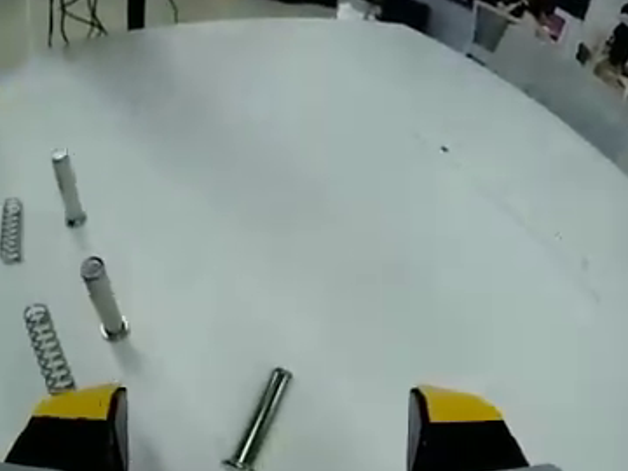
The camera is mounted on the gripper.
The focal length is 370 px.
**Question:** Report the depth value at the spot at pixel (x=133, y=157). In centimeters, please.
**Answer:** 27.9 cm

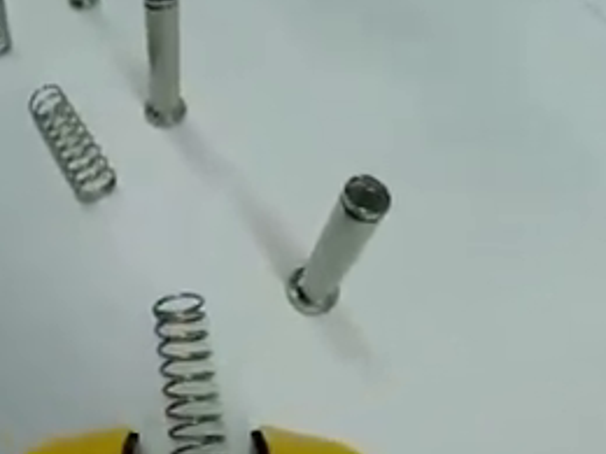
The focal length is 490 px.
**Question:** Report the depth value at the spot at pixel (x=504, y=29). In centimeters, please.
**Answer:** 28.0 cm

